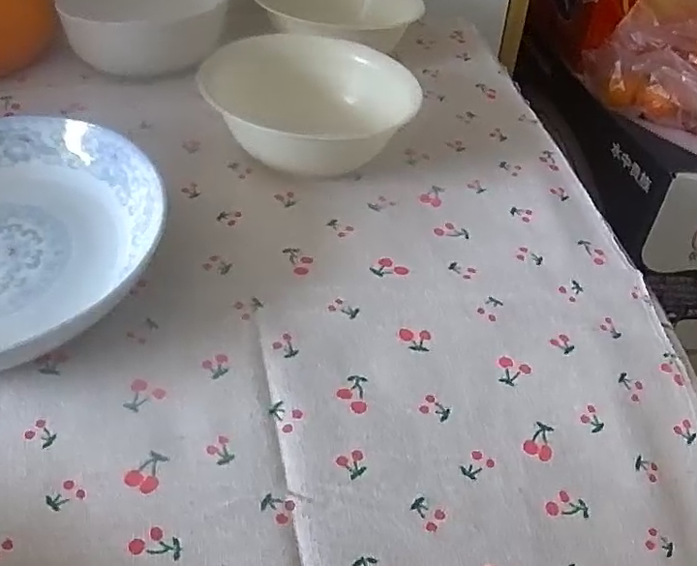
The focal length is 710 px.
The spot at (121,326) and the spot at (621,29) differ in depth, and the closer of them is the spot at (121,326).
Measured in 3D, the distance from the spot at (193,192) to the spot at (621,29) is 53.2 cm.
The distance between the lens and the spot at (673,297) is 71.6 cm.
